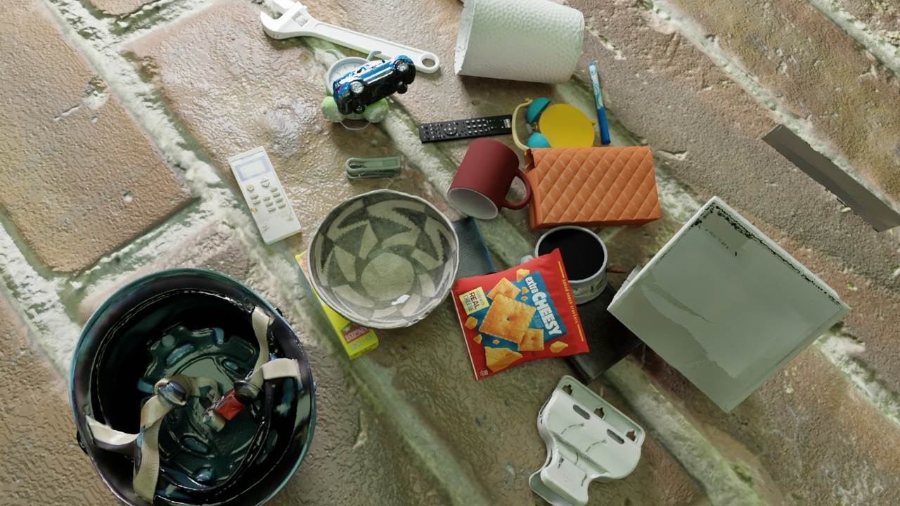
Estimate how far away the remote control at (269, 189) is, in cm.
85.6
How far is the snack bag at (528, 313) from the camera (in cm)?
80.0
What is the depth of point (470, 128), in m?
0.927
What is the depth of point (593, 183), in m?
0.853
